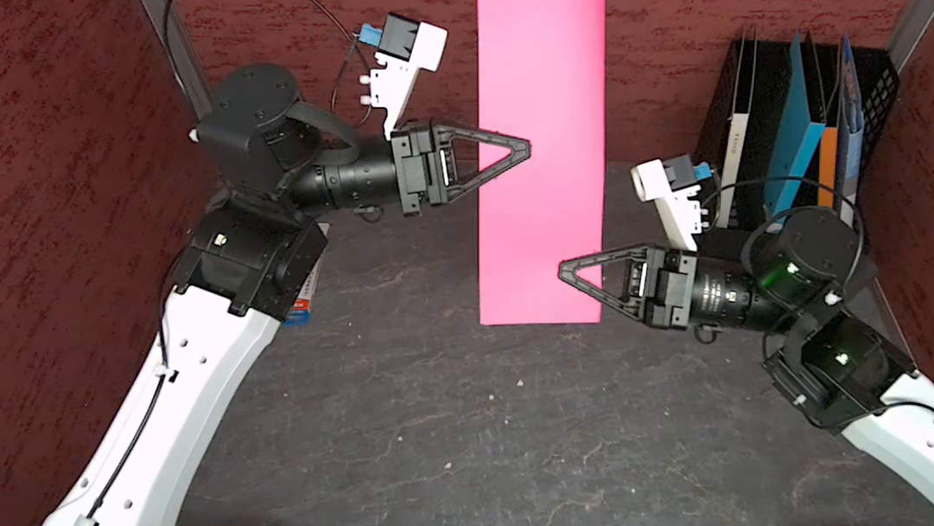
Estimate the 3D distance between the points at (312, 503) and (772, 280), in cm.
66.3
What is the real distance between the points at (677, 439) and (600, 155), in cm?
55.0
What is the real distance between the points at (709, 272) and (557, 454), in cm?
46.6
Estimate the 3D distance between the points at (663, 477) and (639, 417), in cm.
8.8
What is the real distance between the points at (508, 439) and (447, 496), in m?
0.112
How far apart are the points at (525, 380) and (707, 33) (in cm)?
63.8
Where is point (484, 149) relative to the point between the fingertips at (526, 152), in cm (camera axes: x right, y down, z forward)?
-3.4, -0.2, -0.4
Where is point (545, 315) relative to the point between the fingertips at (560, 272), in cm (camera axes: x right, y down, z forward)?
-1.3, 3.7, -0.3
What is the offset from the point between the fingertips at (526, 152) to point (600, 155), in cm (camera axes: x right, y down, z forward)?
6.2, 0.0, 1.6
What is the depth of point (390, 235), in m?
1.116
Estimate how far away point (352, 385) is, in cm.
94.1
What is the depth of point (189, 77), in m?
1.081
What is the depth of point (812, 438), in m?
0.893
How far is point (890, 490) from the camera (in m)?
0.849
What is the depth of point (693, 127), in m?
1.197
